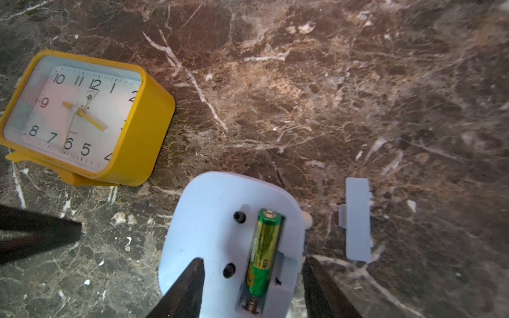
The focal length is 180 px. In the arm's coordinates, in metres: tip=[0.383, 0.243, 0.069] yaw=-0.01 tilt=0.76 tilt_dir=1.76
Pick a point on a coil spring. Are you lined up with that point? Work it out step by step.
Coil spring: pixel (252, 306)
Spot straight below the gripper: (254, 264)
Offset right in the image ≈ -0.002 m
Offset up in the image ≈ -0.021 m
Image right, in the arm's axes = (cos(yaw), sin(yaw)) = (cos(-0.01), sin(-0.01)) = (1.000, -0.010)
Image up, in the arm's axes = (-sin(yaw), cos(yaw)) = (0.010, 1.000)
Move = offset right × image right + offset up × image up = -0.002 × (1.000, -0.010) + (-0.021) × (0.010, 1.000) = (-0.002, -0.021) m
New position = tip + move = (0.383, 0.243) + (-0.002, -0.021) = (0.381, 0.222) m
Length of the move = √((-0.002)² + (-0.021)²) = 0.021 m
Lined up (within 0.02 m)? 0.021 ≥ 0.02, so no
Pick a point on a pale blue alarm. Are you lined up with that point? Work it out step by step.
Pale blue alarm: pixel (209, 220)
Spot straight below the gripper: (254, 264)
Offset right in the image ≈ -0.028 m
Offset up in the image ≈ 0.021 m
Image right, in the arm's axes = (cos(yaw), sin(yaw)) = (cos(-0.01), sin(-0.01)) = (1.000, -0.010)
Image up, in the arm's axes = (-sin(yaw), cos(yaw)) = (0.010, 1.000)
Move = offset right × image right + offset up × image up = -0.028 × (1.000, -0.010) + 0.021 × (0.010, 1.000) = (-0.028, 0.021) m
New position = tip + move = (0.383, 0.243) + (-0.028, 0.021) = (0.355, 0.264) m
Length of the move = √((-0.028)² + 0.021²) = 0.035 m
Lined up (within 0.02 m)? 0.035 ≥ 0.02, so no
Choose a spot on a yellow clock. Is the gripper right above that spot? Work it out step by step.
Yellow clock: pixel (82, 115)
Spot straight below the gripper: (254, 264)
Offset right in the image ≈ -0.165 m
Offset up in the image ≈ 0.106 m
Image right, in the arm's axes = (cos(yaw), sin(yaw)) = (cos(-0.01), sin(-0.01)) = (1.000, -0.010)
Image up, in the arm's axes = (-sin(yaw), cos(yaw)) = (0.010, 1.000)
Move = offset right × image right + offset up × image up = -0.165 × (1.000, -0.010) + 0.106 × (0.010, 1.000) = (-0.164, 0.108) m
New position = tip + move = (0.383, 0.243) + (-0.164, 0.108) = (0.219, 0.351) m
Length of the move = √((-0.164)² + 0.108²) = 0.196 m
Lined up (within 0.02 m)? 0.196 ≥ 0.02, so no
